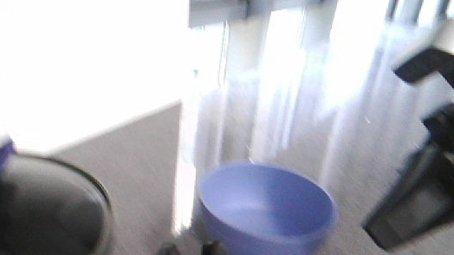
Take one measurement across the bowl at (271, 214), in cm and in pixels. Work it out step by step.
Actual span ≈ 14.3 cm
Edge pixels: (201, 216), (337, 216)
Span in the image = 337 − 201 = 136 px
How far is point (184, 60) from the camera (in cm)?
81.2
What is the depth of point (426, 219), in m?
0.319
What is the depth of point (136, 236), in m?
0.488
